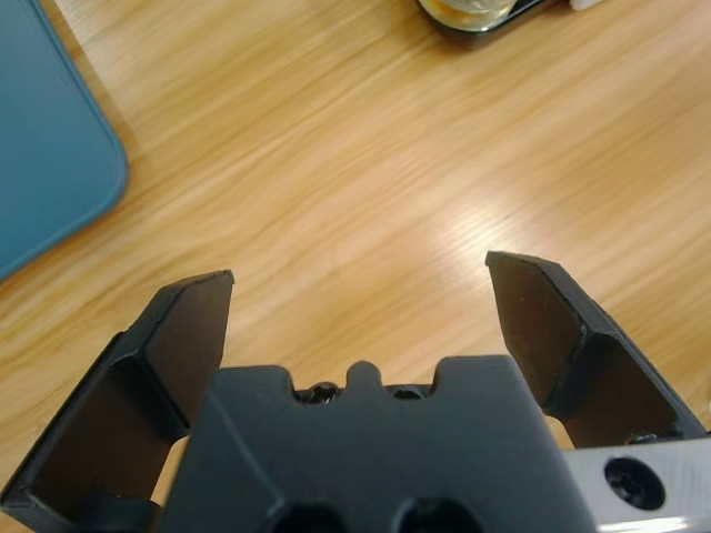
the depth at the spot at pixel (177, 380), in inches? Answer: About 3.2 in from the camera.
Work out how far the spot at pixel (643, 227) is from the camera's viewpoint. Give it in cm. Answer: Estimated at 23.0 cm.
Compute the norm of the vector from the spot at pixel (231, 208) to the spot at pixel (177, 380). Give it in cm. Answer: I'd say 15.8 cm.
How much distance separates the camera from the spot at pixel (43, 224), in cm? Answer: Roughly 20.8 cm from the viewpoint.
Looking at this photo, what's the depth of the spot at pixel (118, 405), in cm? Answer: Maybe 6.9 cm.
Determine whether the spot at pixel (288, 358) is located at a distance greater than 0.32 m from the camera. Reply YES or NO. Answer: NO
